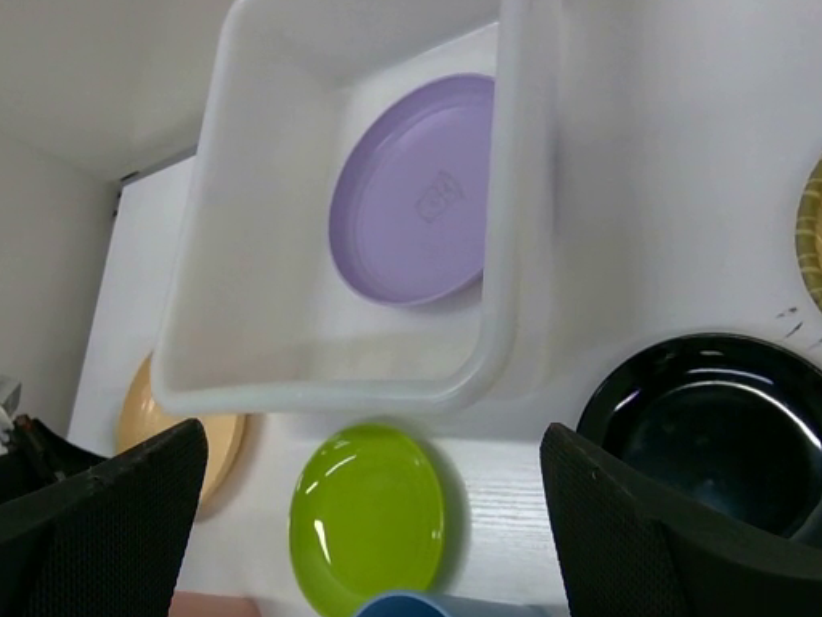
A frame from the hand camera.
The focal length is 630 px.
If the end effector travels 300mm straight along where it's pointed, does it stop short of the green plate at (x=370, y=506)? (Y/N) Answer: N
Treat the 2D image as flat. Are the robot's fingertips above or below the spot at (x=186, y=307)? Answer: below
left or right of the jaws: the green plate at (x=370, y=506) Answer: left
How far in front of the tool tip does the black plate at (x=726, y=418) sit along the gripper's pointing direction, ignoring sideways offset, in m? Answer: 0.115m
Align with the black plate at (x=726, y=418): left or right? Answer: right
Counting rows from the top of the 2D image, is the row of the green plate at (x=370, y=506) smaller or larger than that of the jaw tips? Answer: larger
